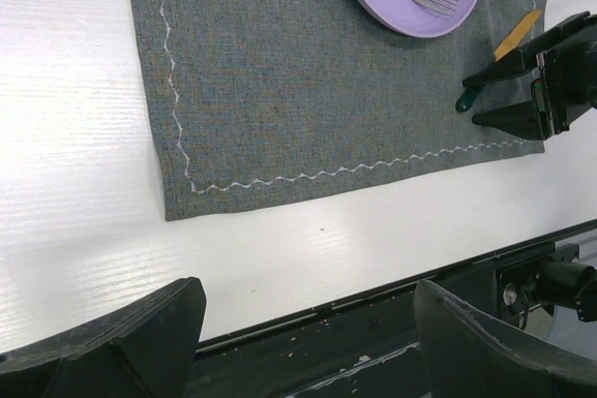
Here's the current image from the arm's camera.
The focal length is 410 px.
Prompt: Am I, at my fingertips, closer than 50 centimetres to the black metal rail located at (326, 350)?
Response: Yes

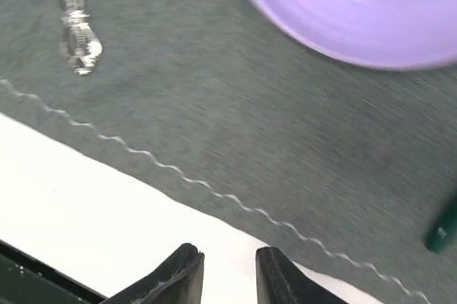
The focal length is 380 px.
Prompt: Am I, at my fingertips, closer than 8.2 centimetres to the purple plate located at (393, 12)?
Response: No

